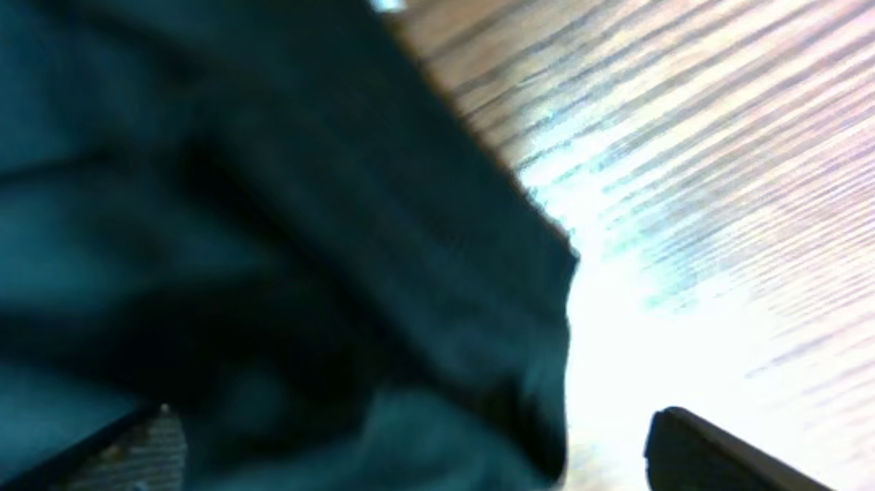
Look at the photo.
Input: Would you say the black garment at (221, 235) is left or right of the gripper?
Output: My answer: left.
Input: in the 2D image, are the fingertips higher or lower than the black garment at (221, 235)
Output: The fingertips are lower in the 2D image.
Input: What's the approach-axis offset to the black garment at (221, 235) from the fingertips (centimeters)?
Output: Approximately 3.8 centimeters.
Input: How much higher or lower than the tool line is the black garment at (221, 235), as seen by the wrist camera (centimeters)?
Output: I'd say 2.2 centimeters up.
